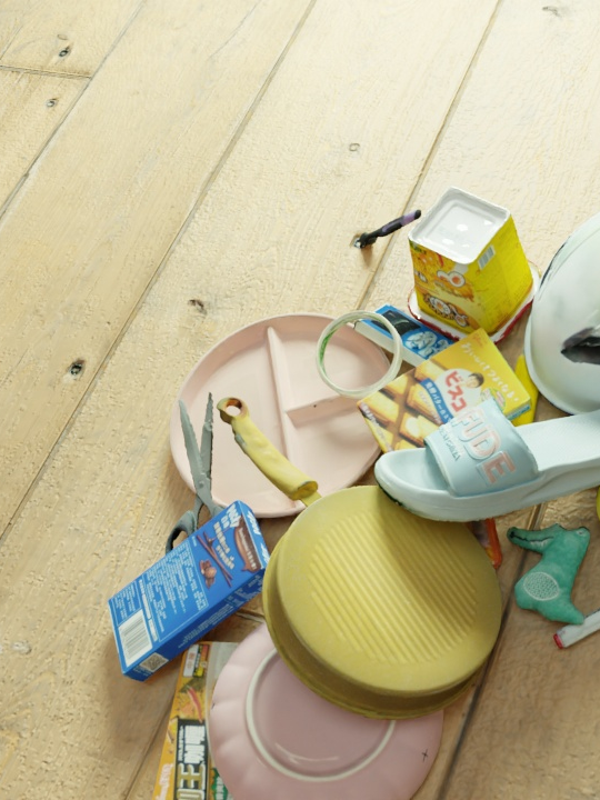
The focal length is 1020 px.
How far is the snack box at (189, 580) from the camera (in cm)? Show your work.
Edges: (116, 649), (262, 536)
Actual size ≈ 16.1 cm
Size in the image = sqrt((262 - 116)^2 + (649 - 536)^2) = 185 px
Distance from the camera = focal length * actual size / size in the image = 1020 * 16.1 / 185 = 88.8 cm
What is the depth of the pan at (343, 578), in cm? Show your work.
Edges: (221, 417), (495, 570)
Actual size ≈ 26.9 cm
Size in the image = sqrt((495 - 221)^2 + (570 - 417)^2) = 314 px
Distance from the camera = focal length * actual size / size in the image = 1020 * 26.9 / 314 = 87.4 cm
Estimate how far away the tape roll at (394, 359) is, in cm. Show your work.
Edges: (360, 309), (360, 399)
Actual size ≈ 8.6 cm
Size in the image = 399 - 309 = 90 px
Distance from the camera = focal length * actual size / size in the image = 1020 * 8.6 / 90 = 97.5 cm
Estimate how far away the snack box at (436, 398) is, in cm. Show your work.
Edges: (379, 447), (525, 368)
Actual size ≈ 15.2 cm
Size in the image = sqrt((525 - 379)^2 + (447 - 368)^2) = 166 px
Distance from the camera = focal length * actual size / size in the image = 1020 * 15.2 / 166 = 93.4 cm
